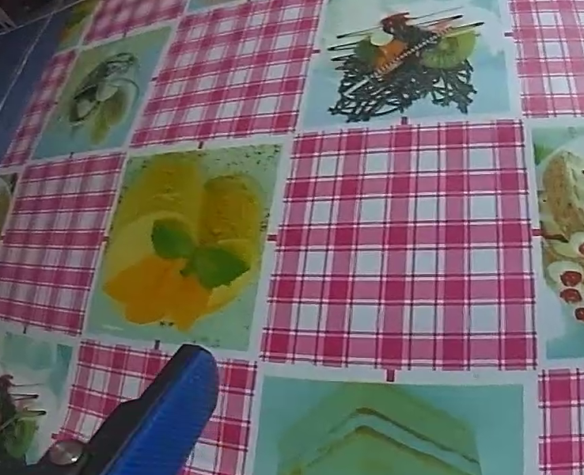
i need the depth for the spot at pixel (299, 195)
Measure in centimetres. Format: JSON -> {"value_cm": 25.0}
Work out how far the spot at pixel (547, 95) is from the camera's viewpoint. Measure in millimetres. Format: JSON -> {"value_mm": 218}
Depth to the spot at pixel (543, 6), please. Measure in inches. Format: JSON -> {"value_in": 9.4}
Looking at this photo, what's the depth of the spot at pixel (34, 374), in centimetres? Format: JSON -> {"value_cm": 27.4}
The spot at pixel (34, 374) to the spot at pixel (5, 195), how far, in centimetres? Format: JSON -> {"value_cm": 16.3}
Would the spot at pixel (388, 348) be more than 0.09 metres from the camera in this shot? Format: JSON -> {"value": true}
